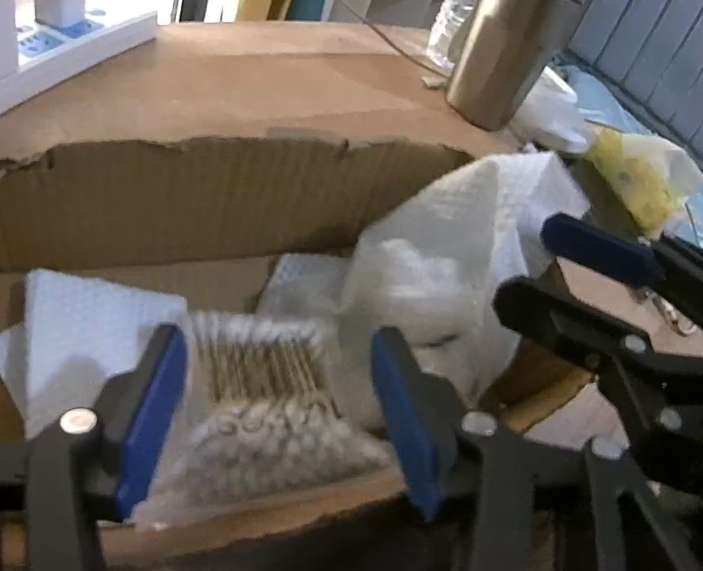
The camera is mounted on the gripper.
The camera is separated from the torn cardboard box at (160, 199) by 6.4 inches.
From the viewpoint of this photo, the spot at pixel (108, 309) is 6.2 inches away.
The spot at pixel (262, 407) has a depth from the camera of 5.2 inches.
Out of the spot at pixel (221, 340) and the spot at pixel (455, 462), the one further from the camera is the spot at pixel (221, 340).
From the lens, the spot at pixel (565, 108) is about 16.4 inches away.
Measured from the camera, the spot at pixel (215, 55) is 13.0 inches away.
